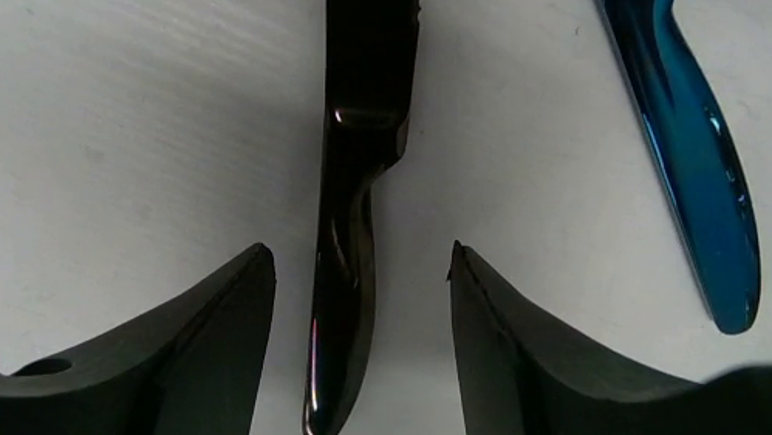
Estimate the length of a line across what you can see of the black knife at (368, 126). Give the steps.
Physical span ≈ 1.8 cm
Endpoints: (324, 124), (407, 128)
Span in pixels = √((407 − 324)² + (128 − 124)²) = 83 px
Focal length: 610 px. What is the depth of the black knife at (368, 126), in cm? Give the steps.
Distance from the camera = focal length × physical span / span in pixels = 610 × 1.8 / 83 = 13.2 cm
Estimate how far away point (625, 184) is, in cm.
14.7
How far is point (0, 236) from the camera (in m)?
0.156
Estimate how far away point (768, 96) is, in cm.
13.5
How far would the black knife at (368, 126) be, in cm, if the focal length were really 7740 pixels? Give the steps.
Distance from the camera = focal length × physical span / span in pixels = 7740 × 1.8 / 83 = 167.9 cm
